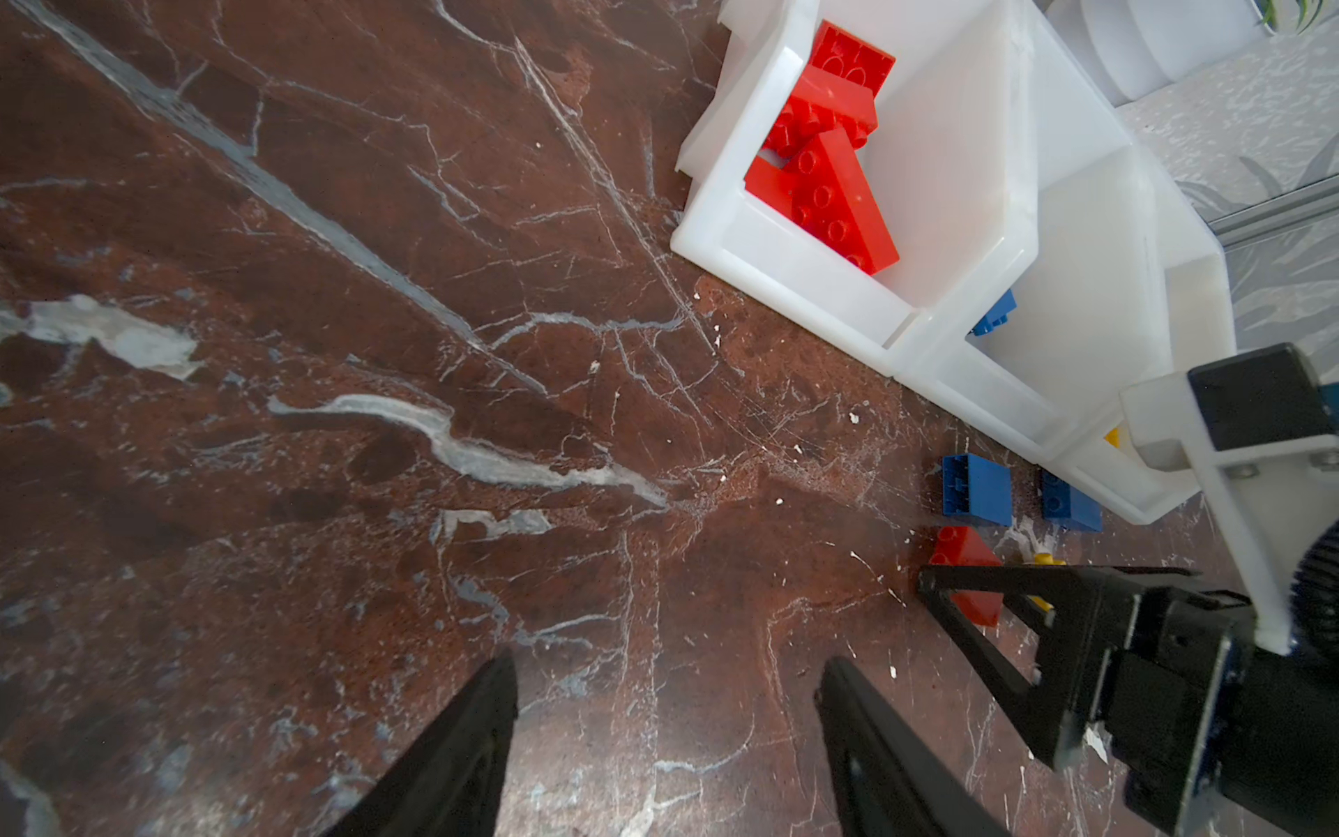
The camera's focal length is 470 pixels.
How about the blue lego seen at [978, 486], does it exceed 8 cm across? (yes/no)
No

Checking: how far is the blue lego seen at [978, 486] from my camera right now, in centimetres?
25.3 cm

